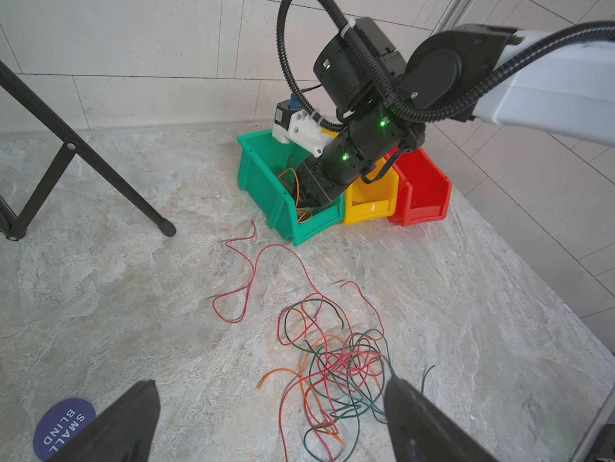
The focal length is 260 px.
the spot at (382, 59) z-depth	271 mm
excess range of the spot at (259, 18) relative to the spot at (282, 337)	136 mm
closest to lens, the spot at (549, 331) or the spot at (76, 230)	the spot at (76, 230)
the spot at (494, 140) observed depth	672 mm
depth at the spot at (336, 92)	291 mm
